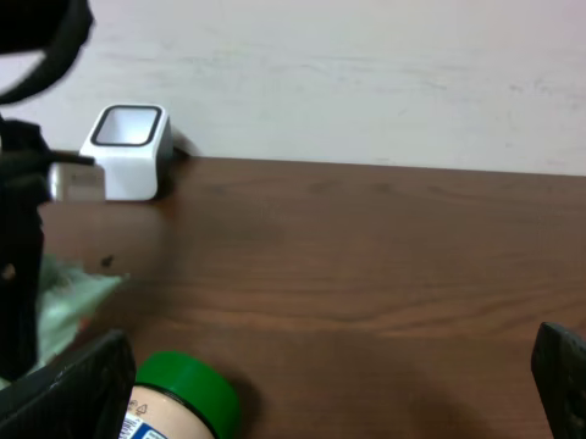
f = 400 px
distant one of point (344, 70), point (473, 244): point (344, 70)
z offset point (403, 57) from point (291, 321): 7.4 inches
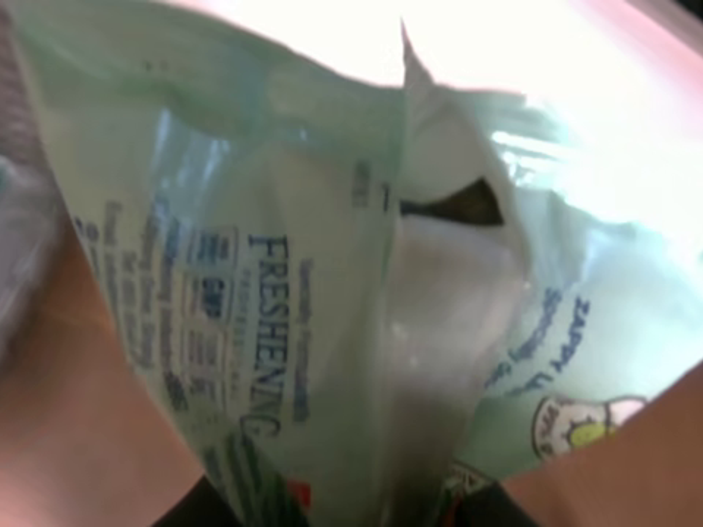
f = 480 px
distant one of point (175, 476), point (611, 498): point (611, 498)
